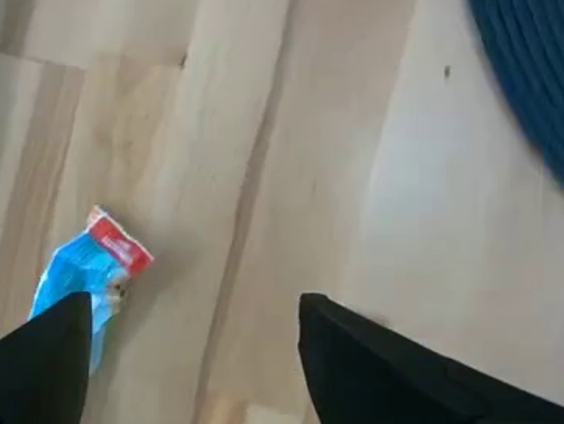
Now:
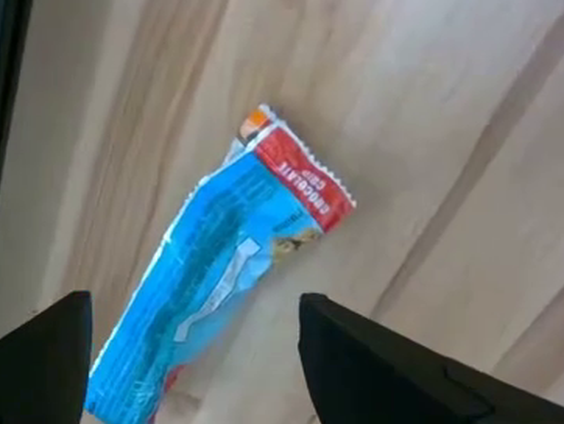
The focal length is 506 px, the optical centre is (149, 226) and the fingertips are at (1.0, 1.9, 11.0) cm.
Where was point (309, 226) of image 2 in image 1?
[121, 273]
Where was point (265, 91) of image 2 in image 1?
[97, 197]
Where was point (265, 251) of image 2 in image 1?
[105, 302]
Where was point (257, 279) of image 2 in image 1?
[103, 327]
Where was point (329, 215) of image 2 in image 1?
[132, 264]
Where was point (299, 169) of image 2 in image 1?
[115, 238]
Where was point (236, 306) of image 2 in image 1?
[96, 350]
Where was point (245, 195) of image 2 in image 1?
[81, 256]
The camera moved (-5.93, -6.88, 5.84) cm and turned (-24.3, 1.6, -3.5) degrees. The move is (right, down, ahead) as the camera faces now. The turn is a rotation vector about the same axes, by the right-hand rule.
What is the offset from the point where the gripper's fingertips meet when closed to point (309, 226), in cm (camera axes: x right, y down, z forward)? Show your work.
Match in image 1: (121, 273)
Lens distortion: small
Corrected for the turn = (121, 273) rotated by (24.3, -1.6, 3.5) degrees = (109, 49)
Shift in x = 109 - 309 = -200 px
Pixels from centre = 109 - 149 = -40 px
Depth = (focal length · move right - pixels from centre · move ahead) / shift = (506 · (-5.93) - (-40) · 5.84) / (-200) = (-3000.58 - (-233.6)) / (-200) = -2766.98 / (-200) = 13.8 cm
Right of the camera = (x - centre x) · depth / focal length = (309 - 149) · 13.8 / 506 = 4.4 cm
Down from the camera = (y - centre y) · depth / focal length = (226 - 226) · 13.8 / 506 = 0.0 cm
From the fingertips = (right, down, depth) - fingertips = (4.4, 0.0, 13.8) - (1.0, 1.9, 11.0) = (3.4, -1.9, 2.8) cm
Between the fingers? no
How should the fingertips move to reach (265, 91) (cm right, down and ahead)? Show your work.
Match in image 1: (97, 197)
Lens distortion: small
Corrected for the turn = (97, 197) rotated by (24.3, -1.6, 3.5) degrees = (84, -43)
Shift in x = 84 - 265 = -181 px
Pixels from centre = 84 - 149 = -65 px
Depth = (focal length · move right - pixels from centre · move ahead) / shift = (506 · (-5.93) - (-65) · 5.84) / (-181) = (-3000.58 - (-379.6)) / (-181) = -2620.98 / (-181) = 14.5 cm
Right of the camera = (x - centre x) · depth / focal length = (265 - 149) · 14.5 / 506 = 3.3 cm
Down from the camera = (y - centre y) · depth / focal length = (91 - 226) · 14.5 / 506 = -3.9 cm
From the fingertips = (right, down, depth) - fingertips = (3.3, -3.9, 14.5) - (1.0, 1.9, 11.0) = (2.3, -5.8, 3.5) cm
Between the fingers? no
